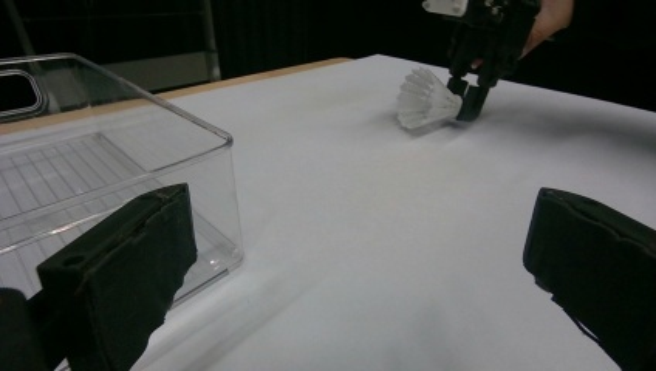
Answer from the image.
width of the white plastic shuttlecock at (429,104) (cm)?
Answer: 6 centimetres
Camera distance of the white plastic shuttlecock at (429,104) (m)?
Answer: 0.36 metres
